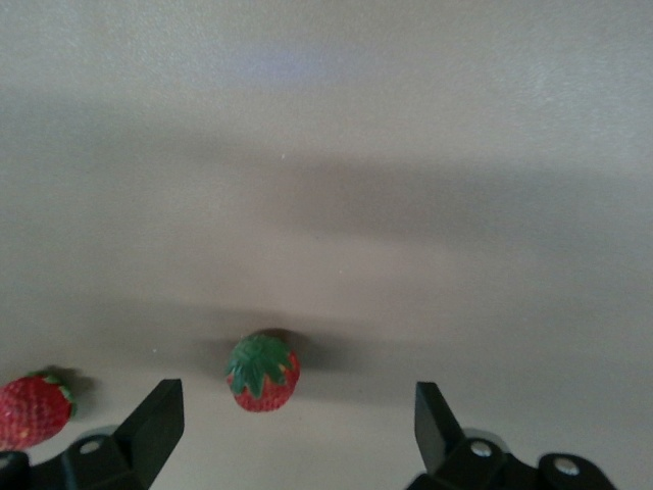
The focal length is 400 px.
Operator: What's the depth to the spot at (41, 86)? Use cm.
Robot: Estimated at 14.4 cm.
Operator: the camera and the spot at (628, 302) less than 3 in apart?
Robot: no
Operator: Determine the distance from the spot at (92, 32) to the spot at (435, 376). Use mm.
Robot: Around 199 mm.
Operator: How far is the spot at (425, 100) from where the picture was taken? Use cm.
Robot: I'd estimate 14.8 cm.
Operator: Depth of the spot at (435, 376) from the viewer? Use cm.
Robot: Maybe 18.8 cm.
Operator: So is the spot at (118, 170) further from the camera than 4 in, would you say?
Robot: yes
